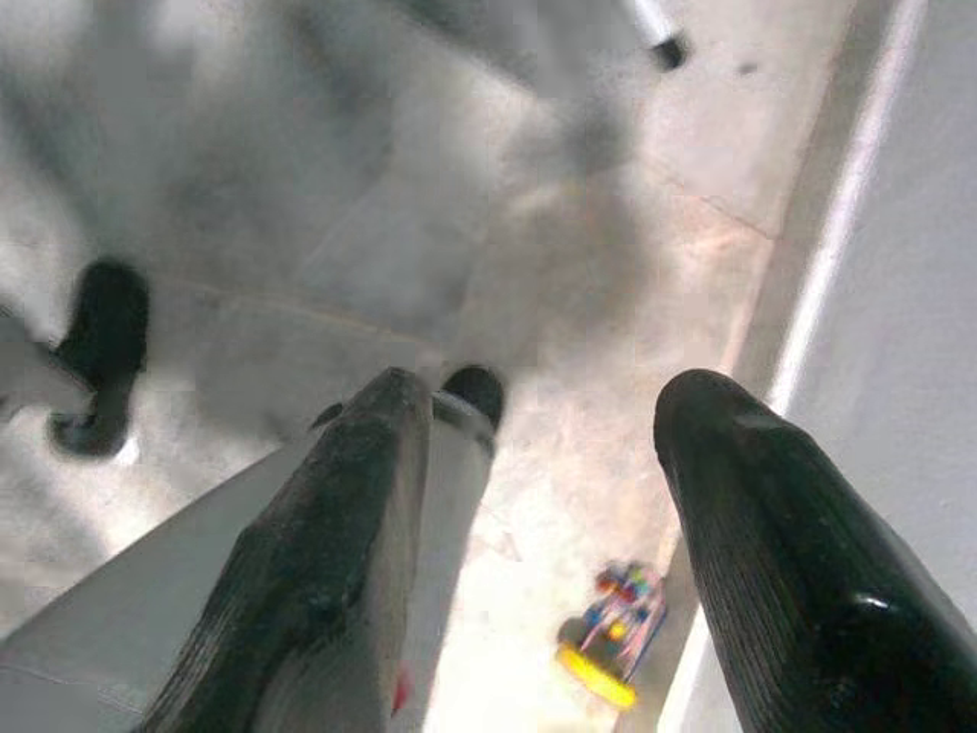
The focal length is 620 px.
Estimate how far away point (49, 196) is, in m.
0.606
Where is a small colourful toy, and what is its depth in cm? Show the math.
Pixel: (605, 642)
Edge pixels: (590, 688), (633, 562)
Span in the image = √((633 - 590)² + (688 - 562)²) = 133 px
Real span ≈ 12.8 cm
Depth = focal length · real span / span in the image = 620 · 12.8 / 133 = 59.7 cm
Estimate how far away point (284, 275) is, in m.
0.620
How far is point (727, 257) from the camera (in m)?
0.637
